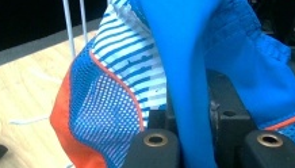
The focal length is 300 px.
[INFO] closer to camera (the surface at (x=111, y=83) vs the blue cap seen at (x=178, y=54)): the blue cap seen at (x=178, y=54)
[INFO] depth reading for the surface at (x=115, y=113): 12.0 cm
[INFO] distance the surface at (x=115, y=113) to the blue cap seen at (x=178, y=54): 4.6 cm
